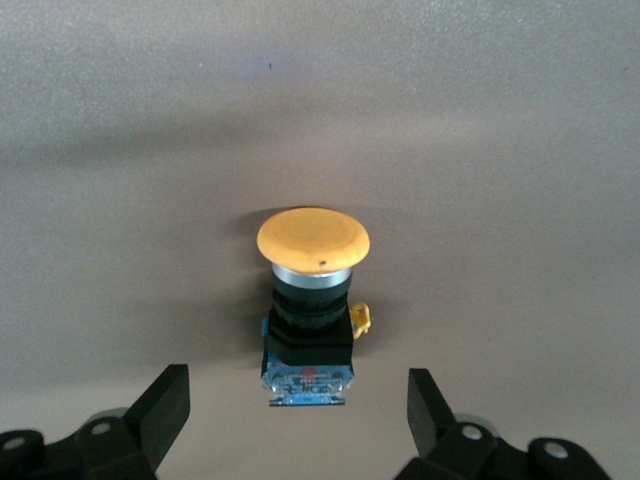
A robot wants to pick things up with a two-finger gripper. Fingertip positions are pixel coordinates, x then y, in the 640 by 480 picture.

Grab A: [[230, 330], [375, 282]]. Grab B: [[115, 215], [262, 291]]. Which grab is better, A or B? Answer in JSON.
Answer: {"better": "A", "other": "finger_hits_object"}

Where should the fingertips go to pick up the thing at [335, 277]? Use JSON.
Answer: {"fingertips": [[236, 299], [372, 301]]}

